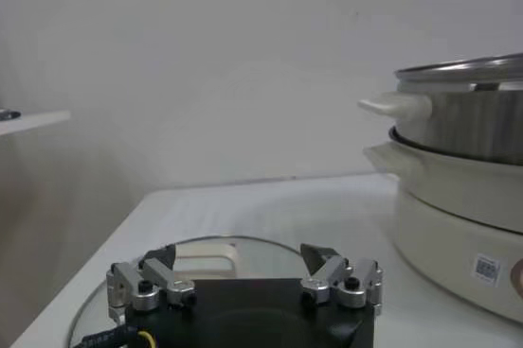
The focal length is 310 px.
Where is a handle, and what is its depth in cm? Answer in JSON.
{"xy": [405, 107], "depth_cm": 28.6}
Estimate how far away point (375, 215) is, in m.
0.496
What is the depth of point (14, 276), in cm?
86.6
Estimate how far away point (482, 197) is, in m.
0.254
